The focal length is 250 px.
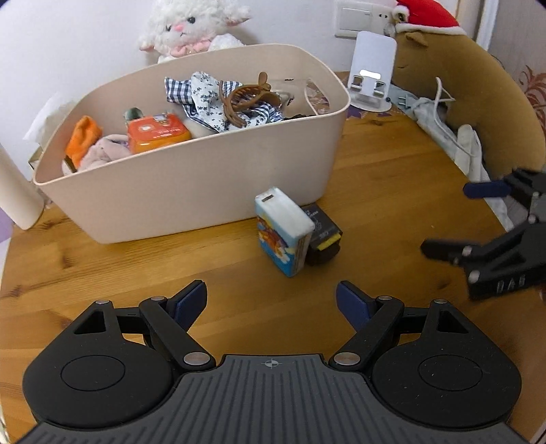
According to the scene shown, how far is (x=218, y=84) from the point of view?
8.06 inches

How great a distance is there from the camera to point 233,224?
0.852 feet

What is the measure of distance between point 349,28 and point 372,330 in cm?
58.2

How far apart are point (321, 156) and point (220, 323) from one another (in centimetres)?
16.5

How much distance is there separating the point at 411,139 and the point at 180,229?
0.361 m

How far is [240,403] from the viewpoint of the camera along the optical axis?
0.045m

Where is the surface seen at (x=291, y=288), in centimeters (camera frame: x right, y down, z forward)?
(1.7, 5.8, 22.2)

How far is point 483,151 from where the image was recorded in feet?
1.213

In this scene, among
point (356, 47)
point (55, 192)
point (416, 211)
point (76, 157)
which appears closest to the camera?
point (55, 192)

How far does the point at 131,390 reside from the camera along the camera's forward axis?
4.3 centimetres

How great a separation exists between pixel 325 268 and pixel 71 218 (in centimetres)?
25.3

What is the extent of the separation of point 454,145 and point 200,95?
0.397 meters

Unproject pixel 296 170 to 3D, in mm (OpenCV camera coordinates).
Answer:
(20, -44, 209)

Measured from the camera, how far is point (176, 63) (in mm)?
272

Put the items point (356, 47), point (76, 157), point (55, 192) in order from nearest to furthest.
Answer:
point (55, 192)
point (76, 157)
point (356, 47)

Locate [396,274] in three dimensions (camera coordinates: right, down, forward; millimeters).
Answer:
(122, 50, 226)

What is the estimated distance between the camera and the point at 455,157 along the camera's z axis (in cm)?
33.5

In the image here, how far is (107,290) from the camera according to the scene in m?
0.220

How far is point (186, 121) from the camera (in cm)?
23.0

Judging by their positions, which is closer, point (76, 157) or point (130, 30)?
point (76, 157)

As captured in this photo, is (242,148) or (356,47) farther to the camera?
(356,47)

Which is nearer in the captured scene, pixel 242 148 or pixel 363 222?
pixel 242 148

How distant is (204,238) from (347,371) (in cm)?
21.7
